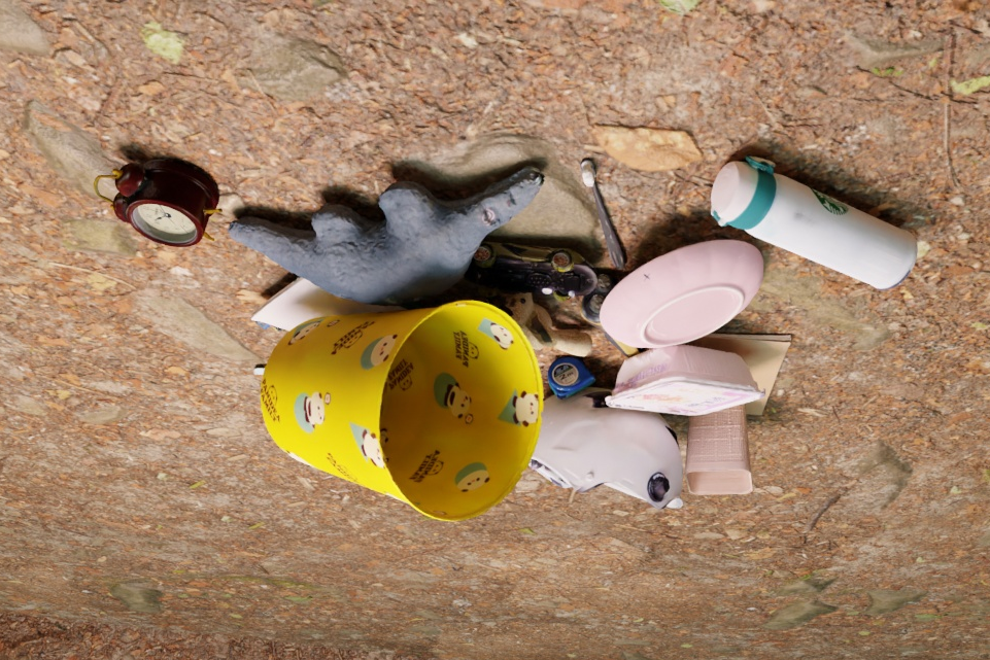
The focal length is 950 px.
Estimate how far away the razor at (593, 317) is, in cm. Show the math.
Edge pixels: (604, 268), (627, 357)
True span across the line of sight ≈ 11.1 cm
Apparent span = sqrt((627 - 604)^2 + (357 - 268)^2) = 92 px
Distance = focal length * true span / apparent span = 950 * 11.1 / 92 = 114.6 cm
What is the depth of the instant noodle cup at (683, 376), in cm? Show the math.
Edge pixels: (616, 378), (761, 392)
True span across the line of sight ≈ 18.2 cm
Apparent span = sqrt((761 - 616)^2 + (392 - 378)^2) = 146 px
Distance = focal length * true span / apparent span = 950 * 18.2 / 146 = 118.4 cm
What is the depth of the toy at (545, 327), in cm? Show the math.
Edge pixels: (499, 297), (585, 356)
True span across the line of sight ≈ 12.7 cm
Apparent span = sqrt((585 - 499)^2 + (356 - 297)^2) = 104 px
Distance = focal length * true span / apparent span = 950 * 12.7 / 104 = 116.0 cm
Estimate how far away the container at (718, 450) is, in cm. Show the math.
Edge pixels: (718, 411), (718, 494)
True span across the line of sight ≈ 11.8 cm
Apparent span = 494 - 411 = 83 px
Distance = focal length * true span / apparent span = 950 * 11.8 / 83 = 135.1 cm
